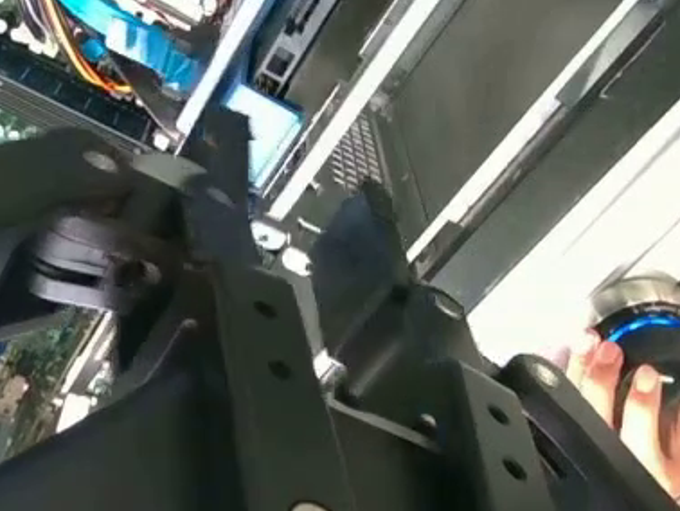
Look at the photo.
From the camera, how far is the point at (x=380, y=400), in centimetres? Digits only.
11.2
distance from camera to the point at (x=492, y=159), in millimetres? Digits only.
204
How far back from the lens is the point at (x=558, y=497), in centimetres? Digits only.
11.0
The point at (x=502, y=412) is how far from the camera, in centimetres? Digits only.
9.7
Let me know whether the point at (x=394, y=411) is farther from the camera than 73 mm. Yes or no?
Yes
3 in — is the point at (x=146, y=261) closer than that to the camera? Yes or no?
No
